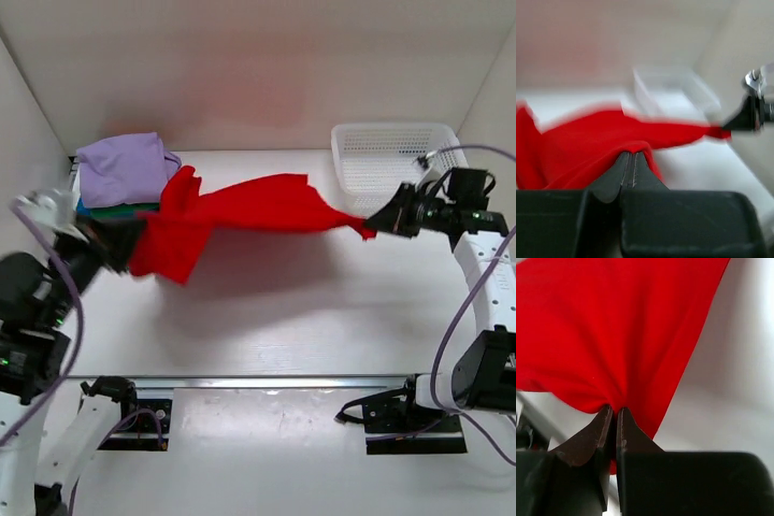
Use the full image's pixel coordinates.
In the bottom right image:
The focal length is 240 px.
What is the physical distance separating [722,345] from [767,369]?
0.221 feet

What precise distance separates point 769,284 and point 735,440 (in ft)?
0.683

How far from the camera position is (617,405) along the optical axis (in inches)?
5.52

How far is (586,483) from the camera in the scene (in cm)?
5.4

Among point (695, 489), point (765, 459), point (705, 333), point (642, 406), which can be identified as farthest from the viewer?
point (705, 333)

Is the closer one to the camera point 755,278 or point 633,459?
point 633,459

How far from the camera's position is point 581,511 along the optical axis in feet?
0.201

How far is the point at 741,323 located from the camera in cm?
32.7

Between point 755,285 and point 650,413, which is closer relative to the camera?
point 650,413

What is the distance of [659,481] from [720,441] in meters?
0.334

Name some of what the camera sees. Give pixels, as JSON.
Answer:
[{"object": "red t-shirt", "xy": [596, 328]}]

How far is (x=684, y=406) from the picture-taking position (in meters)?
0.379

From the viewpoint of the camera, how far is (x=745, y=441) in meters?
0.323

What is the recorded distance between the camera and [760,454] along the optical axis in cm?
31.2

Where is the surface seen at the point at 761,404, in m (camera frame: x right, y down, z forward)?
(0.148, 0.023, 0.312)

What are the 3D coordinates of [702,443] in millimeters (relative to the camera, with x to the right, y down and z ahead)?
(85, 85, 360)

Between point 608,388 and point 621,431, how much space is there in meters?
0.052

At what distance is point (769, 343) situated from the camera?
1.009 ft
